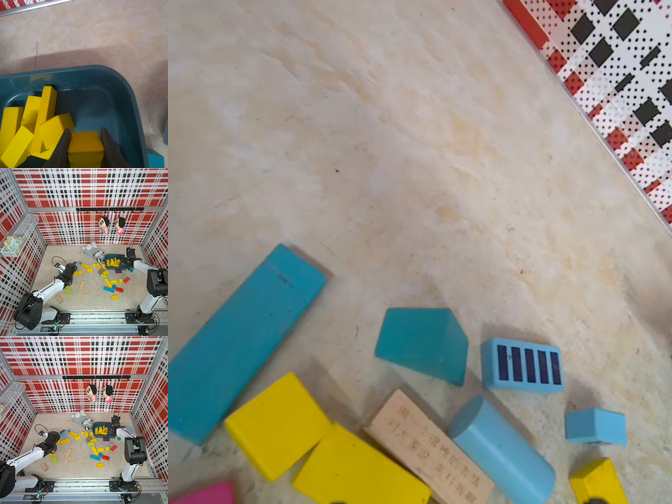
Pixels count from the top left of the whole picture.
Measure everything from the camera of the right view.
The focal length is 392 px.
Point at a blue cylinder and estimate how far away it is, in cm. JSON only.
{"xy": [501, 452], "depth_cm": 21.0}
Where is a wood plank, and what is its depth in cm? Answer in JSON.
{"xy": [431, 458], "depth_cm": 20.3}
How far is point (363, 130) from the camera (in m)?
0.269
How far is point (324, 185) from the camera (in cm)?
24.0
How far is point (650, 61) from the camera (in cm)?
41.0
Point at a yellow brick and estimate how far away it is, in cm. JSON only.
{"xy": [361, 484], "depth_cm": 18.1}
